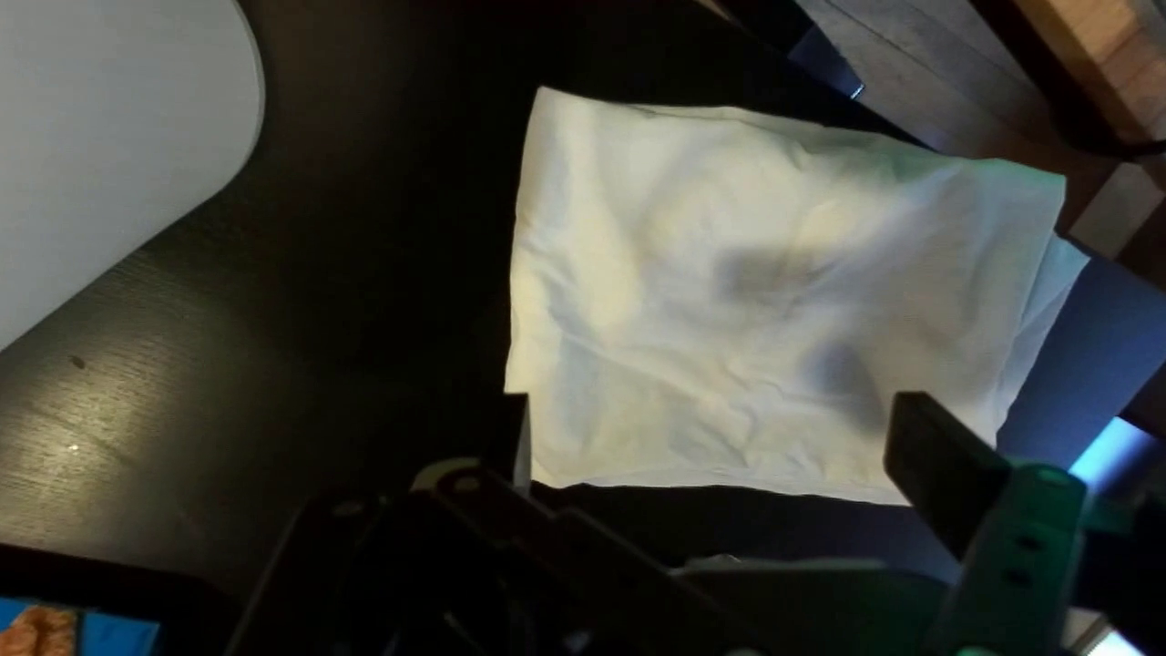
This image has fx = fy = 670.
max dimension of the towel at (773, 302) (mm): 367
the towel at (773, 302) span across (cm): 26
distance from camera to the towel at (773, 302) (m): 0.44
